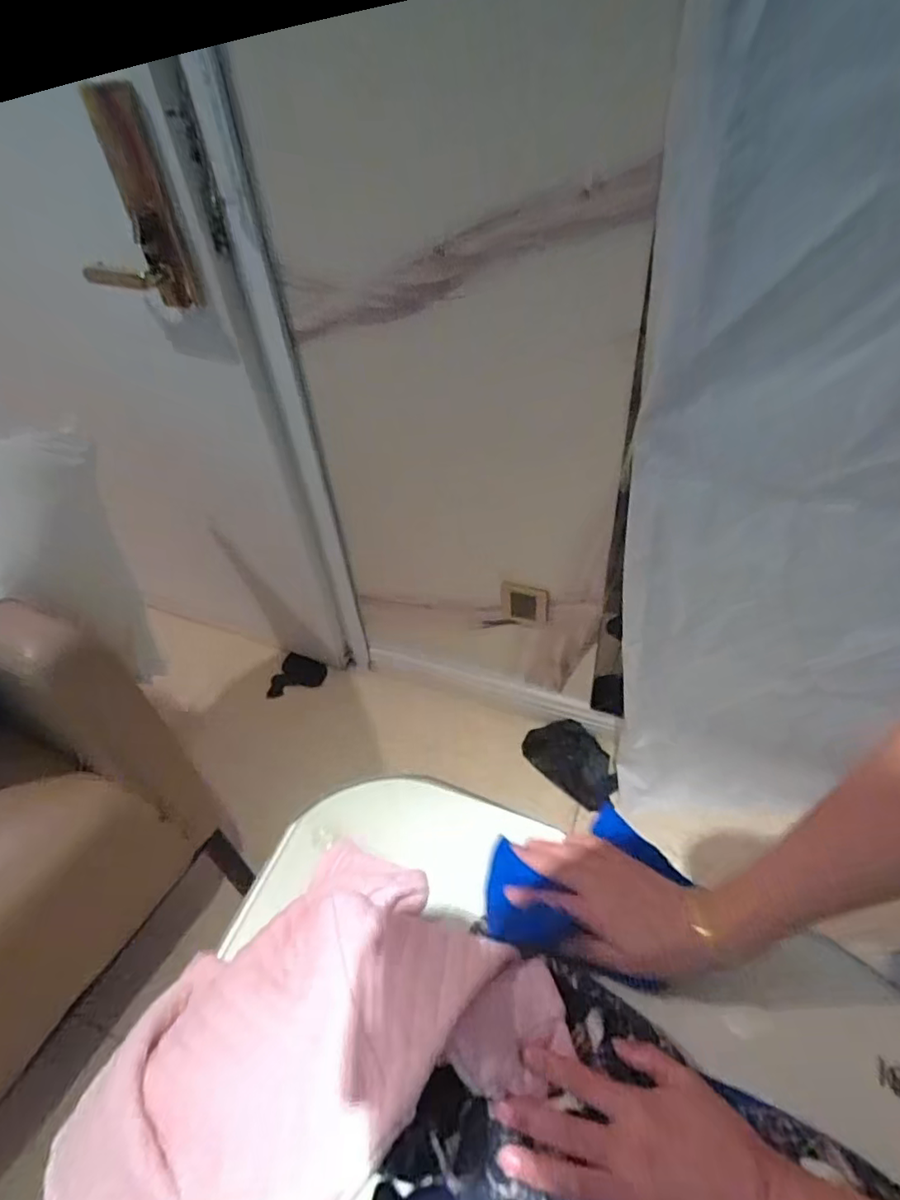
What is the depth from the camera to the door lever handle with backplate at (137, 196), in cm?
74.9
